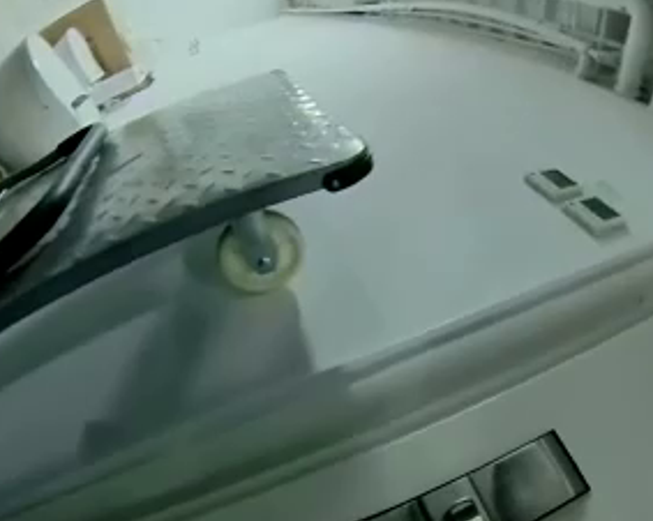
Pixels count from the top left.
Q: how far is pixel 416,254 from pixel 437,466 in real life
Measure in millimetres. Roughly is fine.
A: 327
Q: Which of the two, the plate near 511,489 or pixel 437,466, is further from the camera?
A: pixel 437,466
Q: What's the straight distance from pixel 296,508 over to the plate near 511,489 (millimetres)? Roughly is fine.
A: 202
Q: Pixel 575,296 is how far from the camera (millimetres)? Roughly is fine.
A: 382
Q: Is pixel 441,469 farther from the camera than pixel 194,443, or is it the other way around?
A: pixel 194,443
